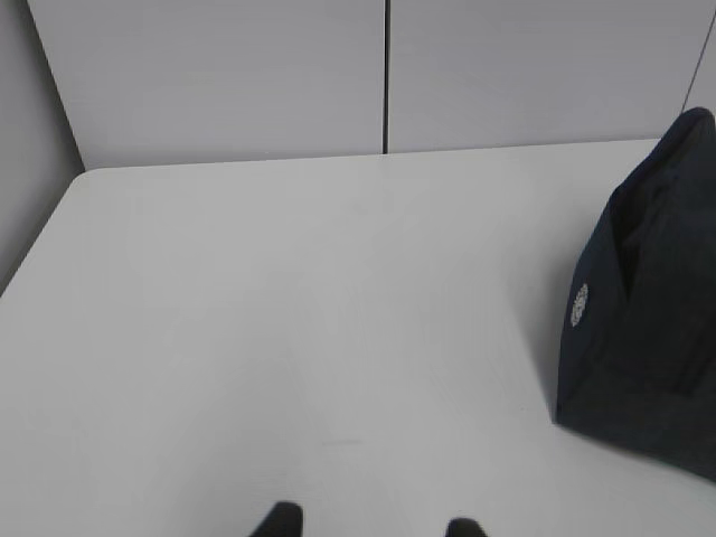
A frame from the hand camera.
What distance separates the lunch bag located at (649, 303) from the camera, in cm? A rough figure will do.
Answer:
31 cm.
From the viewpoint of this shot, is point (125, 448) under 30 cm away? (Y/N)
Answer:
N.
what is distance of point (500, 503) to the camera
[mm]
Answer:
361 mm.
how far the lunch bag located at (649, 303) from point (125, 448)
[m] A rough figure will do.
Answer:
0.36 m.
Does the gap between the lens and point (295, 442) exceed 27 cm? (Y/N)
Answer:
Y.
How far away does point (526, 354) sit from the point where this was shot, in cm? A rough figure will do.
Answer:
45 cm.
